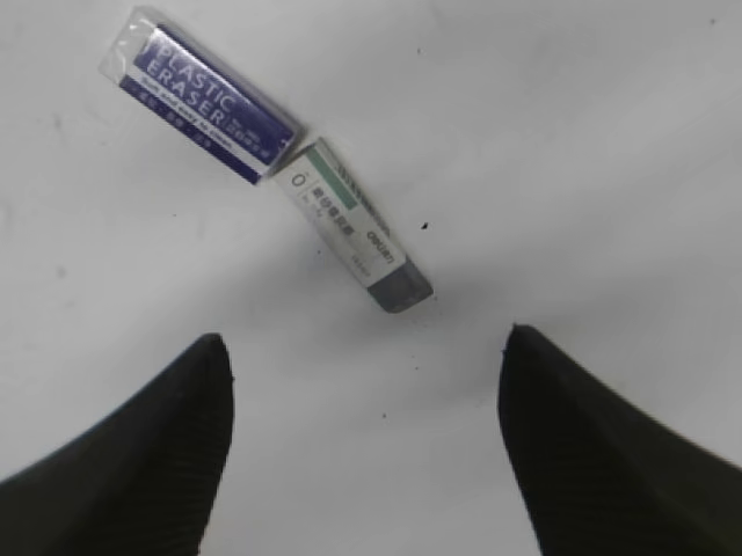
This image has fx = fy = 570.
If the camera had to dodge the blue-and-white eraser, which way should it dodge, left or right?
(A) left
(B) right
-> B
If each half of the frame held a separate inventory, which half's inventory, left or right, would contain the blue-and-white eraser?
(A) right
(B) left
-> B
